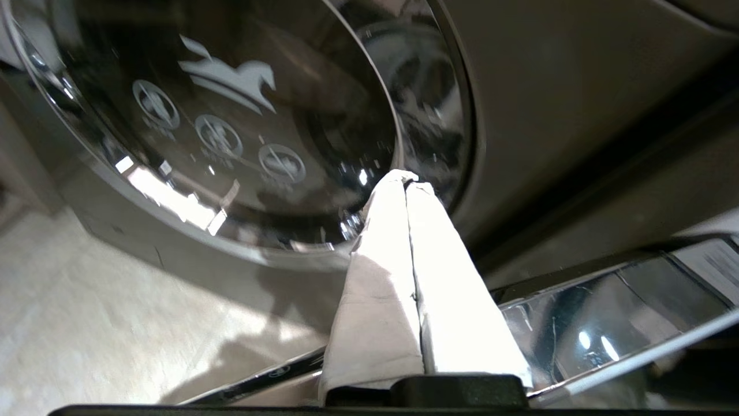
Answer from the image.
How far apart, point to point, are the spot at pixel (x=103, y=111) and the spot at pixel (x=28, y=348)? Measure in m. 0.590 meters
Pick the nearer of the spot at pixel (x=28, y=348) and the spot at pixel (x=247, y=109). The spot at pixel (x=247, y=109) sits closer.
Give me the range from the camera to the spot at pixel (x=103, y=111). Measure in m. Close to 0.396 meters.
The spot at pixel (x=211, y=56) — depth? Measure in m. It's 0.298 meters away.
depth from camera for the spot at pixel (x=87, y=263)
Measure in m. Maybe 0.786 meters.
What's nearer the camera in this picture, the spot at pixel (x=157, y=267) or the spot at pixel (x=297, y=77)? The spot at pixel (x=297, y=77) is the nearer one.
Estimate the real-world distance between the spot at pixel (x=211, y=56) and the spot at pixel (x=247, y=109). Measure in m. About 0.053 meters, straight-line.
